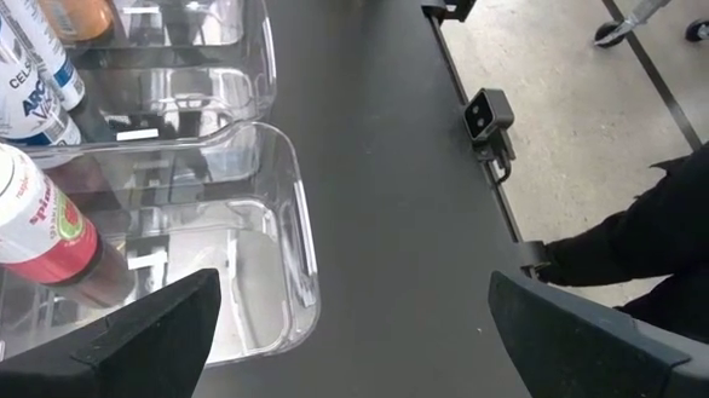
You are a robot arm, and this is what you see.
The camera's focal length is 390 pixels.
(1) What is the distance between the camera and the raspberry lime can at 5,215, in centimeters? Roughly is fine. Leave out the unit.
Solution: 23
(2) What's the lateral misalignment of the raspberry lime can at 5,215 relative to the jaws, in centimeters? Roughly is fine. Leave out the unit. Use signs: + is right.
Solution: -20
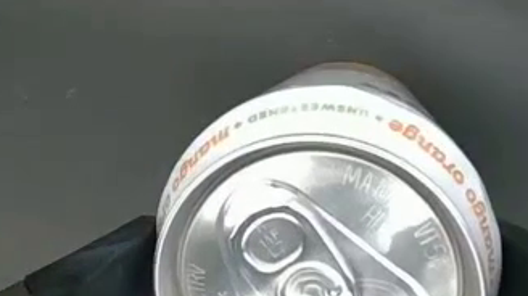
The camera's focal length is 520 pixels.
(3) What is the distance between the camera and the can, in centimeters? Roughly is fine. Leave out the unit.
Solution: 9
